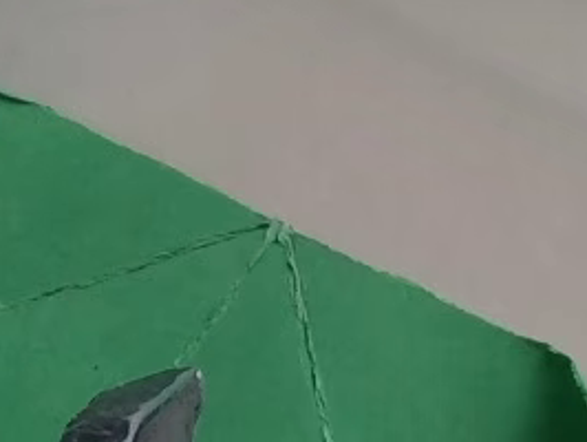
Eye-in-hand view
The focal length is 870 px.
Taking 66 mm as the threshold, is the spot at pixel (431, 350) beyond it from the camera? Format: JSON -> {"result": true}
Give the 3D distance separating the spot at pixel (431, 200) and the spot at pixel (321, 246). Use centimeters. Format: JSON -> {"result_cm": 1.9}
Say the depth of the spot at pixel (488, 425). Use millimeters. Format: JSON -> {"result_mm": 109}
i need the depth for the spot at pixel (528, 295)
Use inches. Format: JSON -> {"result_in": 4.6}
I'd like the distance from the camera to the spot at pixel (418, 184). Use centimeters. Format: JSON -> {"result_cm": 13.6}
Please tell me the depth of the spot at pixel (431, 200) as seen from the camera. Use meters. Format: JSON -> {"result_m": 0.134}
